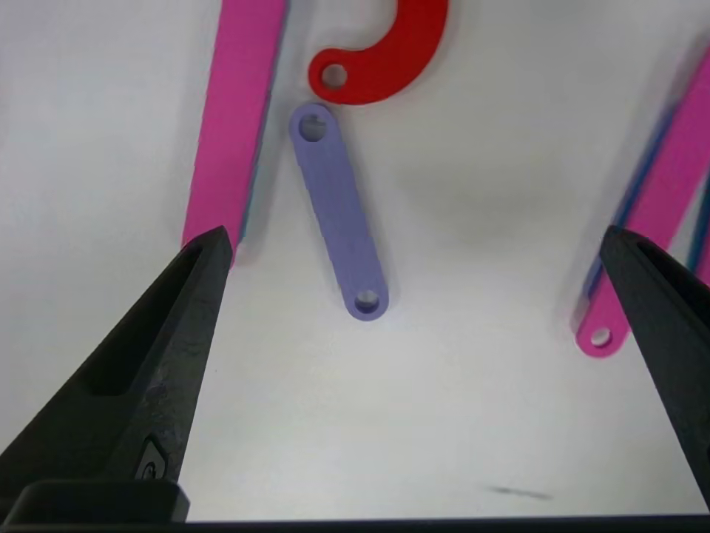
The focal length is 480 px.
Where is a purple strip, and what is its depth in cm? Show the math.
Location: (338, 211)
Edges: (305, 103), (376, 318)
Size in the image = √((376 − 305)² + (318 − 103)²) = 226 px
Real size ≈ 8.8 cm
Depth = focal length × real size / size in the image = 480 × 8.8 / 226 = 18.7 cm
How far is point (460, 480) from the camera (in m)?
0.230
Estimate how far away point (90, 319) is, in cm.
19.9
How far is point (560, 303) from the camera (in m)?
0.205
